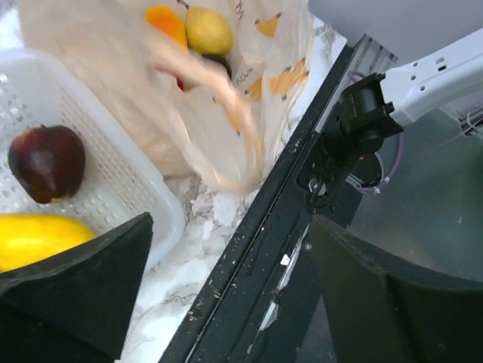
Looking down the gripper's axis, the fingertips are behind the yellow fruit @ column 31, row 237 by 6.4 cm.
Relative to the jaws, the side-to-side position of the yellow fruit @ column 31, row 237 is 20.3 cm left.
